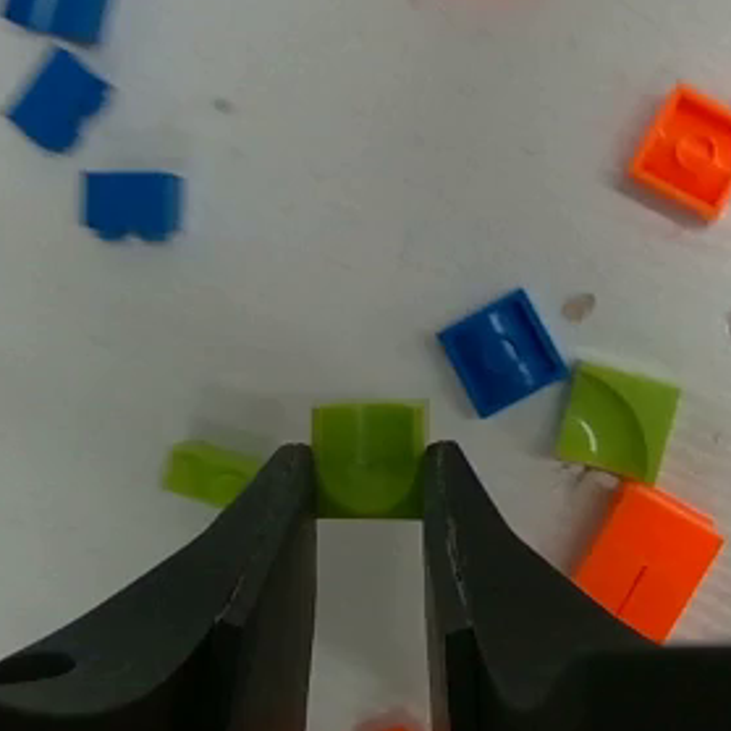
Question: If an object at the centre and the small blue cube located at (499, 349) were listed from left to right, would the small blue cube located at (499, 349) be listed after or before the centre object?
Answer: After

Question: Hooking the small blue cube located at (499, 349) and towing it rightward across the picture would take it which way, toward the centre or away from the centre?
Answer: Away from the centre

